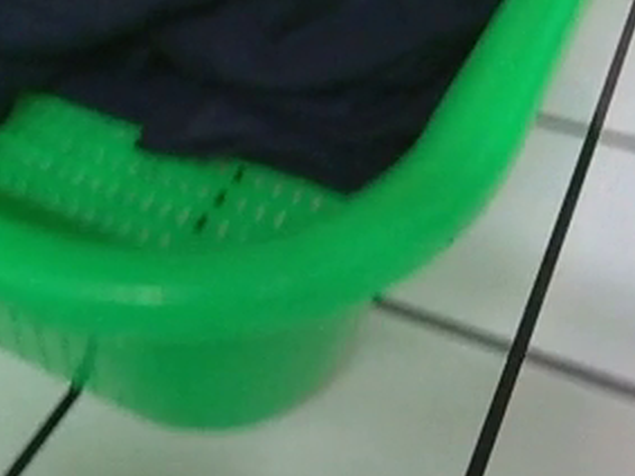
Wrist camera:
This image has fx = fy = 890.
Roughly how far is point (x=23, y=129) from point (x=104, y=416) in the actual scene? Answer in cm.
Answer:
11.5cm
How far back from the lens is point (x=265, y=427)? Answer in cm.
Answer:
22.3cm
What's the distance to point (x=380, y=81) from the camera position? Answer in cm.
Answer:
26.0cm
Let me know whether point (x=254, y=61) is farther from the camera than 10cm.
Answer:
Yes
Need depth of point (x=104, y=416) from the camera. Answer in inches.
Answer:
8.8in
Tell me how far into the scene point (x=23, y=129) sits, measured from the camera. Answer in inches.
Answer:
11.5in
